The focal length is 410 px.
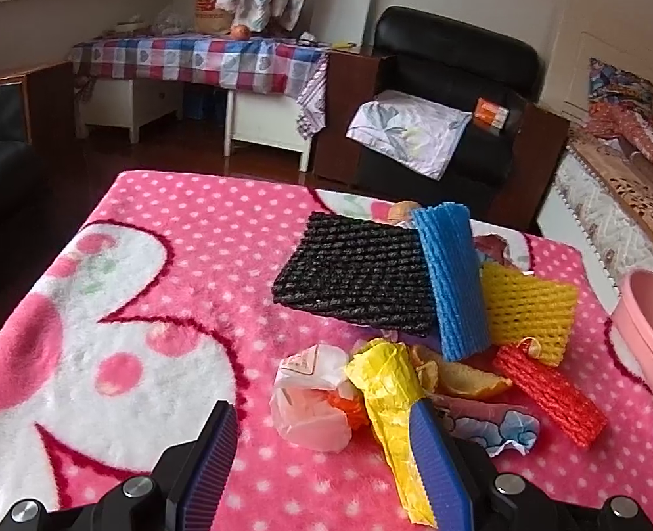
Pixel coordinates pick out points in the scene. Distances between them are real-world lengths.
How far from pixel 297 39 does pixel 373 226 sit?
1675 millimetres

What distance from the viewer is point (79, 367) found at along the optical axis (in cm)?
20.9

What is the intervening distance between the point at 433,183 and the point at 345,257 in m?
1.365

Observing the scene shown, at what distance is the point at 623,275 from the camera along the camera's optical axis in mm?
798

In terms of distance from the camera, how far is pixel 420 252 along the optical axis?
0.255 meters

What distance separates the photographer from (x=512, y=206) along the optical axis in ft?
4.852

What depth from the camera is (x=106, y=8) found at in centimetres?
159.4

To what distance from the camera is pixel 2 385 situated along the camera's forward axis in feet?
0.584

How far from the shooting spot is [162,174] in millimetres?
406

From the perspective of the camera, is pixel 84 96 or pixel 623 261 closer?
pixel 623 261

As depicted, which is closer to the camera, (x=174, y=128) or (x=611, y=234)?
(x=611, y=234)

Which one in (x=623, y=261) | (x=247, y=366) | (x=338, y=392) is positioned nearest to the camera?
(x=338, y=392)

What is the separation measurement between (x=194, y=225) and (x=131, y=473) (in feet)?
0.768

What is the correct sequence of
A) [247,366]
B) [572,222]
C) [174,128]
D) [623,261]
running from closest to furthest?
[247,366], [623,261], [572,222], [174,128]

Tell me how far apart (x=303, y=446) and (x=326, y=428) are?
1.7 cm

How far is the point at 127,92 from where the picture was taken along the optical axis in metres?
1.664

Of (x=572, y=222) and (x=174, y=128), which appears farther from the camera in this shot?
(x=174, y=128)

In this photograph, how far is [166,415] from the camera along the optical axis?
19.8 cm

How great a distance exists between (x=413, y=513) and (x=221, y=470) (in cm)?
12.1

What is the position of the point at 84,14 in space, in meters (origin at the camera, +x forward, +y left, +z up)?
(1.474, 1.194, 1.301)

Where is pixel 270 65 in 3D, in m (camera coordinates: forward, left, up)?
(1.454, 0.215, 0.794)

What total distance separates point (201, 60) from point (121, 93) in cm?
50.9

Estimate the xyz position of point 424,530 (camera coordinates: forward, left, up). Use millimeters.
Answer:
(167, -50, -130)
